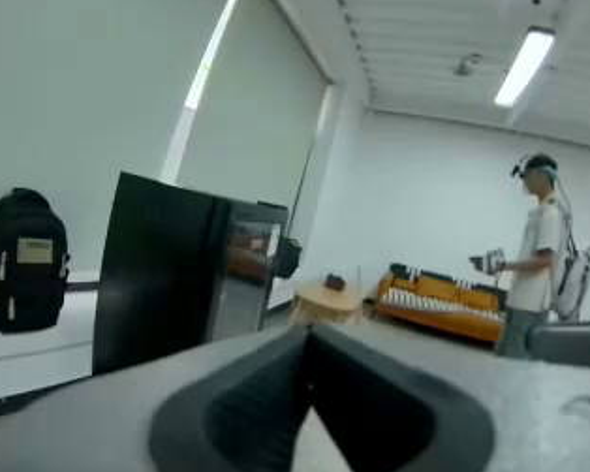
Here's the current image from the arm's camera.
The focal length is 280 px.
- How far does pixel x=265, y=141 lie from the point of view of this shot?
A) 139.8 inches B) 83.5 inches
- B) 83.5 inches
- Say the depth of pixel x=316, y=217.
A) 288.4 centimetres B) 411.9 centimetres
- A) 288.4 centimetres
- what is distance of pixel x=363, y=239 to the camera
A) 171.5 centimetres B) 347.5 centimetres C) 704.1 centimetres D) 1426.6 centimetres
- B) 347.5 centimetres
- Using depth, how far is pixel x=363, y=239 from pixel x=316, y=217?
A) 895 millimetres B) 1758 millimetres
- A) 895 millimetres
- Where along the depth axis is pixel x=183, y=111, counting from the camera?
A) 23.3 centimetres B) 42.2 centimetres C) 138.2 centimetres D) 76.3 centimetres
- C) 138.2 centimetres
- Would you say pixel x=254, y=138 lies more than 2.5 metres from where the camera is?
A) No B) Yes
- A) No
